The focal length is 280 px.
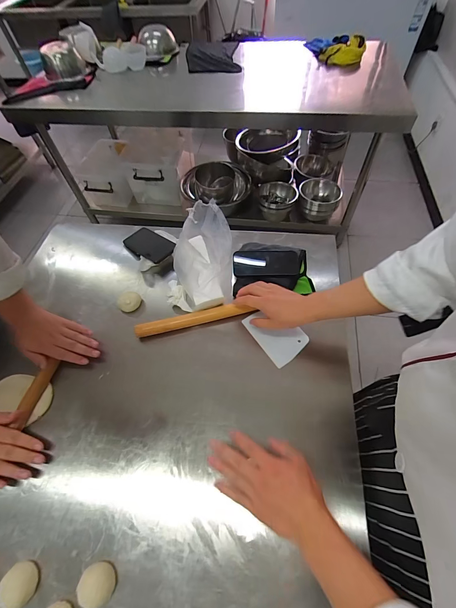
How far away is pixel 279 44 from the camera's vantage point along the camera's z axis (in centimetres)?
146.3

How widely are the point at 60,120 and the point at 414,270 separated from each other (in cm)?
147.7

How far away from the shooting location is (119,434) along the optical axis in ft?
1.631

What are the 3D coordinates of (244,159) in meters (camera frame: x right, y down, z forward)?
(0.092, -0.800, 1.536)

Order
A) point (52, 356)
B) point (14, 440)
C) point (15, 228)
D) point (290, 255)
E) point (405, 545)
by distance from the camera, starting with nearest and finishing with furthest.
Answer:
point (405, 545), point (14, 440), point (52, 356), point (290, 255), point (15, 228)

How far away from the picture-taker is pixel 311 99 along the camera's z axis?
1.336 meters

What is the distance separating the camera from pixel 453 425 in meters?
0.241

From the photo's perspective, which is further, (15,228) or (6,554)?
(15,228)

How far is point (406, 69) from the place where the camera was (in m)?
1.997

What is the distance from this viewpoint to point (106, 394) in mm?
538

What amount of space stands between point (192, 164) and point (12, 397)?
1.847 meters

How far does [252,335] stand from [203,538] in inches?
13.67

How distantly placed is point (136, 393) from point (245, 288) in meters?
0.298

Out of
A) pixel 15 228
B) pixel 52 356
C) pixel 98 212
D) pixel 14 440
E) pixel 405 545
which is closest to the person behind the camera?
pixel 405 545

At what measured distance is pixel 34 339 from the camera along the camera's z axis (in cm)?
54.0

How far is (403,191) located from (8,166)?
2.651 meters

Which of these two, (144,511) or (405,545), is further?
(144,511)

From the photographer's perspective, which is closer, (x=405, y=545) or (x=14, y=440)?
(x=405, y=545)

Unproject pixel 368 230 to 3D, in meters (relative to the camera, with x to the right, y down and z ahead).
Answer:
(0.915, -0.478, 1.803)

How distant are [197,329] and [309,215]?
119.8 cm

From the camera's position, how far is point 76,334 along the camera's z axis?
56.4cm

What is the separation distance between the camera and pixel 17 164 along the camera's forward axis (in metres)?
1.900

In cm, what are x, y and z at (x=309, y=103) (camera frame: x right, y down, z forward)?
(39.8, -97.8, 135.3)
